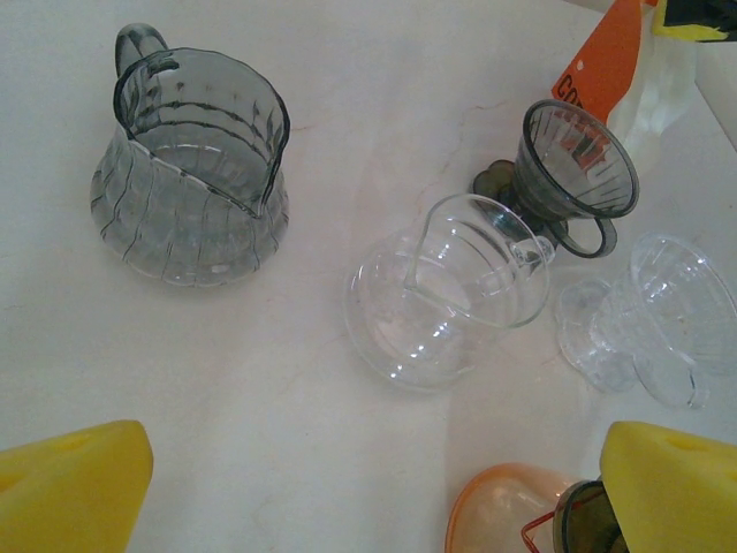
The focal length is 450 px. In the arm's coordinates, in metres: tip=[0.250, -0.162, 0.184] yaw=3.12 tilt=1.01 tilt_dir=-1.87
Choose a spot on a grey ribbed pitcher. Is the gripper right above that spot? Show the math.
Grey ribbed pitcher: at (190, 204)
Spot straight below the gripper: (245, 491)
Offset right in the picture ≈ -0.051 m
Offset up in the picture ≈ 0.116 m
Picture right, in the arm's axes = (cos(yaw), sin(yaw)) = (cos(3.12), sin(3.12)) = (-1.000, 0.022)
Picture up, in the arm's axes = (-sin(yaw), cos(yaw)) = (-0.022, -1.000)
Move = offset right · picture right + offset up · picture up = -0.051 · (-1.000, 0.022) + 0.116 · (-0.022, -1.000) = (0.048, -0.117) m
Target = tip + move = (0.250, -0.162) + (0.048, -0.117) = (0.298, -0.279) m
Distance to move = √(0.048² + (-0.117)²) = 0.126 m
Lined up (within 0.02 m)? 0.126 ≥ 0.02, so no
